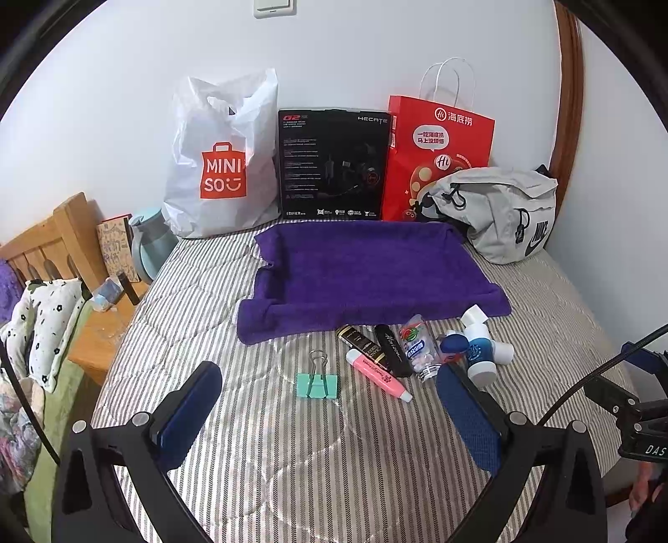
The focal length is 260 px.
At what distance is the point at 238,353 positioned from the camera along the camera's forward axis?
0.945 ft

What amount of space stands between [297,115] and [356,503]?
0.555 meters

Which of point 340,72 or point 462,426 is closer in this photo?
point 462,426

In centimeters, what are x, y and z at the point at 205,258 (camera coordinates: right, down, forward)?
(-22.9, -5.7, 43.1)

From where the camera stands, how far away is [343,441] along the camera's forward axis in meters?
0.215

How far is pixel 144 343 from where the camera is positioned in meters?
0.286

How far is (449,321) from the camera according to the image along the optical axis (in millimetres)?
330

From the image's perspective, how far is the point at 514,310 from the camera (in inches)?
13.56

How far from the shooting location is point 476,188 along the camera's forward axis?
388 mm

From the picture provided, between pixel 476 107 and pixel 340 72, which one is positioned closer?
pixel 340 72

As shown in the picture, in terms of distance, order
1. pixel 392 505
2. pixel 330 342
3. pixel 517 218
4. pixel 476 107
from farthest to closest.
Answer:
pixel 476 107, pixel 517 218, pixel 330 342, pixel 392 505

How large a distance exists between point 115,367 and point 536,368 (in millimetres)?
589

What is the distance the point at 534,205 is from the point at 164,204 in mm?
787

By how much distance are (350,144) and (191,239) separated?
14.79 inches

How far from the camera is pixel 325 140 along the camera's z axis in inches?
16.48

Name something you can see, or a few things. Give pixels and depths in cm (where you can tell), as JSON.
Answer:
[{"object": "purple towel", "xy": [368, 272], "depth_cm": 40.0}, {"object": "clear pill bottle", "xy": [418, 349]}, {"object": "red paper bag", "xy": [434, 159], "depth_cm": 42.2}, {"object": "black box", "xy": [334, 163], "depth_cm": 45.1}, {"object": "wooden headboard", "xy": [50, 247]}, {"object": "green binder clip", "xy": [317, 382], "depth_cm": 25.6}]

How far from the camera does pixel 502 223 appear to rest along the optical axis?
1.239 ft

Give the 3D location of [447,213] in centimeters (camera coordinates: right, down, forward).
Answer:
(22.4, -14.5, 43.5)
